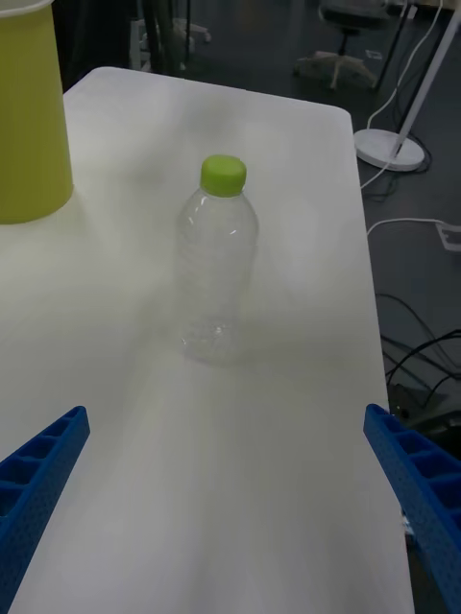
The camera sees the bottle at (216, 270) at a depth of 29 cm.
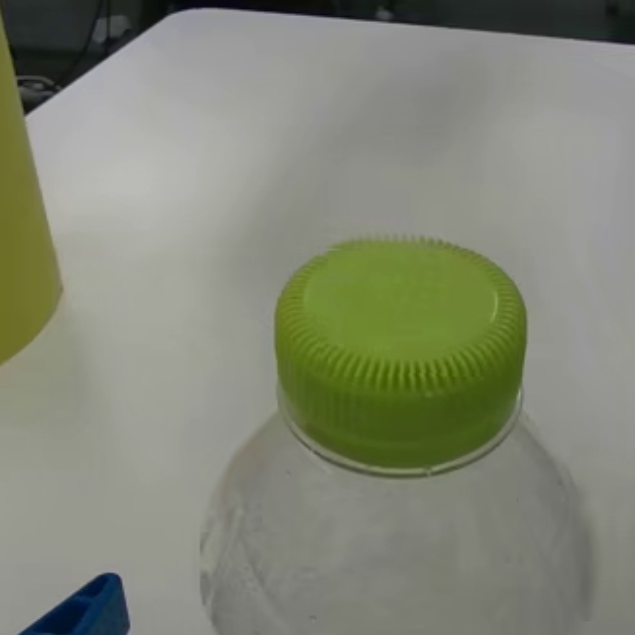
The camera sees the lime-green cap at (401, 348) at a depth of 8 cm.
